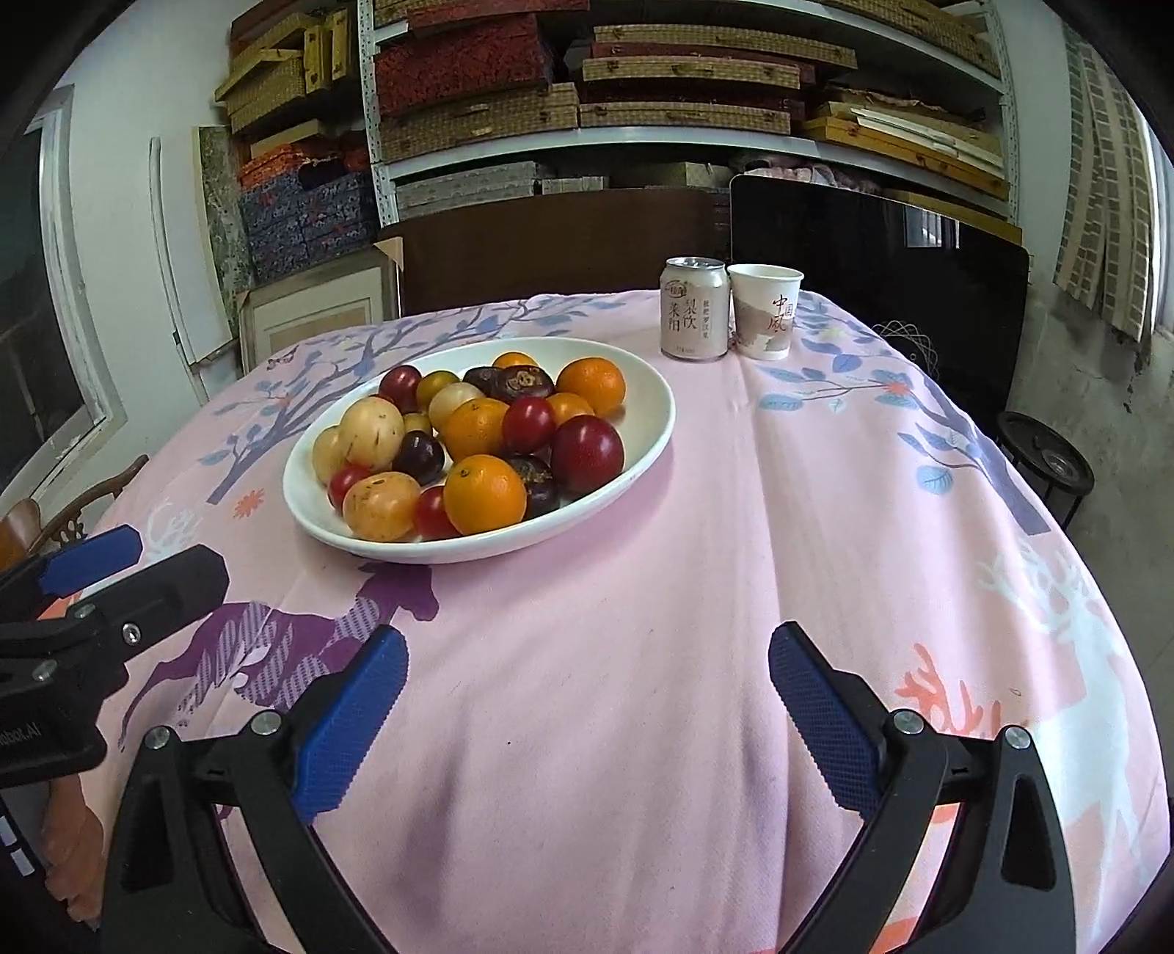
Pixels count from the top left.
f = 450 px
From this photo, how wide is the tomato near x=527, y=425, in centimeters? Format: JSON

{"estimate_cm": 2.9}

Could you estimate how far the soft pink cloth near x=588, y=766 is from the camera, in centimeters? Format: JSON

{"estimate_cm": 14.0}

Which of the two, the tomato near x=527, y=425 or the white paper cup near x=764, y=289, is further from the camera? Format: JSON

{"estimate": "white paper cup"}

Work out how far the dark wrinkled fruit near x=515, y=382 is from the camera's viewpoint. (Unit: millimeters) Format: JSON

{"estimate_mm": 278}

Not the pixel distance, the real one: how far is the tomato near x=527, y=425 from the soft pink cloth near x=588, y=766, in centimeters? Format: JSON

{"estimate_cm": 16.4}

